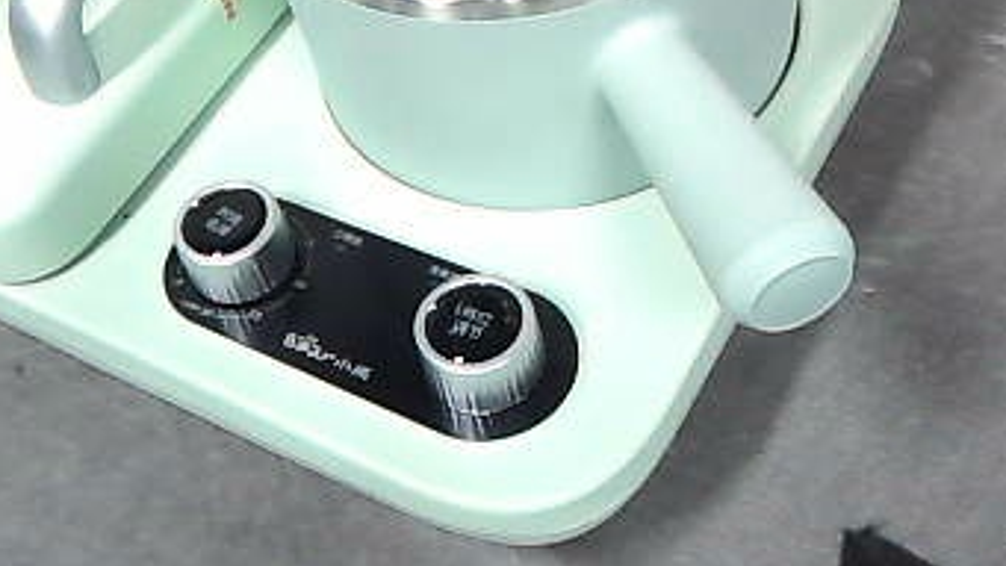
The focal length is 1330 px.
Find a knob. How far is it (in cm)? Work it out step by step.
Position in the image: (479, 337)
Endpoints: (458, 277), (502, 408)
Size in pixels = sqrt((502 - 458)^2 + (408 - 277)^2) = 138 px
True size: about 3.8 cm
Distance from the camera = focal length * true size / size in pixels = 1330 * 3.8 / 138 = 36.6 cm
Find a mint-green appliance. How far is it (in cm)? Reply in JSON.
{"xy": [367, 228], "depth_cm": 40.4}
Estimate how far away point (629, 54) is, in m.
0.340
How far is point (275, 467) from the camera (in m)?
0.424
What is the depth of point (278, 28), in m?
0.466
